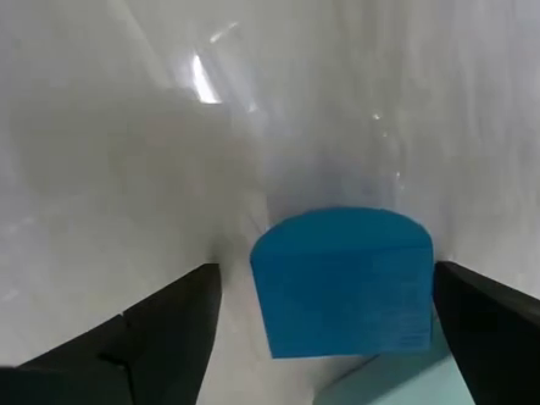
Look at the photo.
1. On the screen, to get to the dark blue block at (x=341, y=281), which vertical direction does the light teal block at (x=406, y=397) need to take?
up
2. Hey, can you tell me if the dark blue block at (x=341, y=281) is wider than 8 cm?
no
3. Should the light teal block at (x=406, y=397) be moved right or left so that it lands in the horizontal middle of the photo?
left
